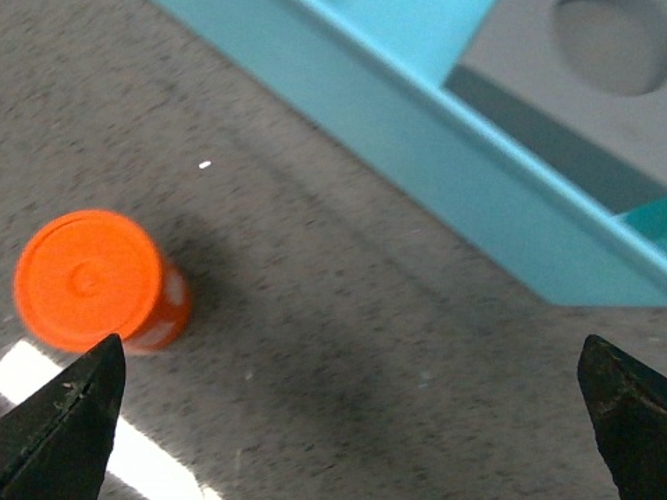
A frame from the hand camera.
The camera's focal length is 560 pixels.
depth of the point at (128, 375)
Measure in cm. Number only.
24.1
In the actual world, the point at (238, 351) is how far from the point at (467, 302)? Measure in cm. Number only.
10.9
Depth reading at the point at (238, 351)? Measure in cm. Number only.
24.9
Based on this photo, what's the distance between the point at (128, 375) and the point at (339, 458)? Measure in cm. Number only.
9.9
Which one's further back, the point at (339, 458) or the point at (447, 0)?
point at (447, 0)
Range to the point at (545, 277)? Measure in cm. Number only.
24.7
Give me the direct distance from the point at (447, 0) to the point at (545, 277). Measure in cm. Number only.
15.6
